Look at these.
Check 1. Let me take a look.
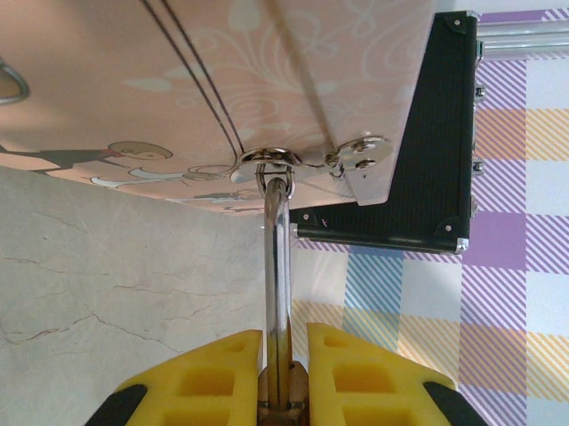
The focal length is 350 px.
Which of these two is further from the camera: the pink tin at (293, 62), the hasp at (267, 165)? Of the two, the pink tin at (293, 62) and the hasp at (267, 165), the farther is the hasp.
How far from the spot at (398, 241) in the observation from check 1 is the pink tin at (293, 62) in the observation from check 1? The distance separating the pink tin at (293, 62) in the observation from check 1 and the spot at (398, 241) in the observation from check 1 is roughly 0.374 metres.
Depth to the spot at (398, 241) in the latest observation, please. Relative to the camera, the spot at (398, 241) in the latest observation sits at a depth of 0.394 metres.
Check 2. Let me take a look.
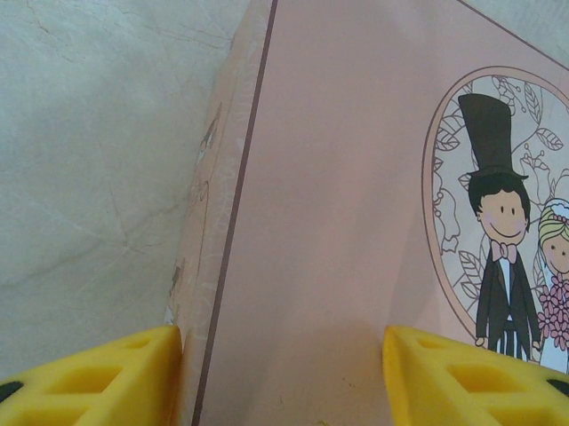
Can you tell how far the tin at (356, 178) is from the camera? By my estimate, the tin at (356, 178) is 0.100 metres from the camera.
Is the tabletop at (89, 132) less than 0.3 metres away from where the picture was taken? Yes.
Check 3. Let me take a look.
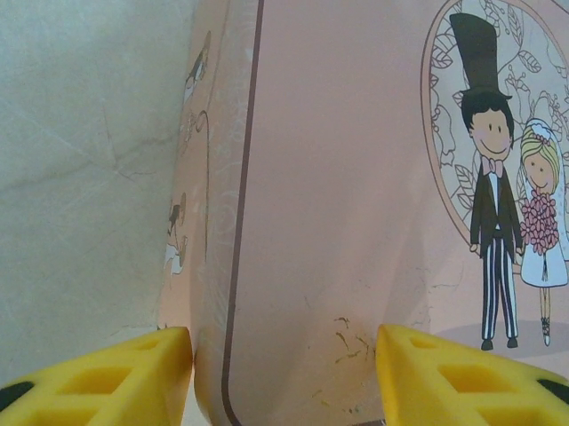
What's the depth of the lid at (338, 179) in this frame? From the viewpoint of this photo, the lid at (338, 179) is 0.093 metres away.
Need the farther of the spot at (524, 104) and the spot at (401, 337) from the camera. Of the spot at (524, 104) and the spot at (401, 337), the one with the larger depth is the spot at (524, 104).
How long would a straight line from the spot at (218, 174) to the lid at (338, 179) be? As the crow flies, the spot at (218, 174) to the lid at (338, 179) is 0.032 metres.
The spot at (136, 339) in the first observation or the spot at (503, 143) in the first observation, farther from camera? Given the spot at (136, 339) in the first observation and the spot at (503, 143) in the first observation, the farther one from the lens is the spot at (503, 143) in the first observation.
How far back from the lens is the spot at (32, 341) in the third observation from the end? The range from the camera to the spot at (32, 341) in the third observation from the end is 0.122 metres.
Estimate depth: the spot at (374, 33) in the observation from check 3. Relative to the camera, the spot at (374, 33) in the observation from check 3 sits at a depth of 0.106 metres.
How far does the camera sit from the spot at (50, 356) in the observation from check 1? The z-distance from the camera to the spot at (50, 356) in the observation from check 1 is 0.129 metres.
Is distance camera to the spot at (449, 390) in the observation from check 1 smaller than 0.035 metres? No.
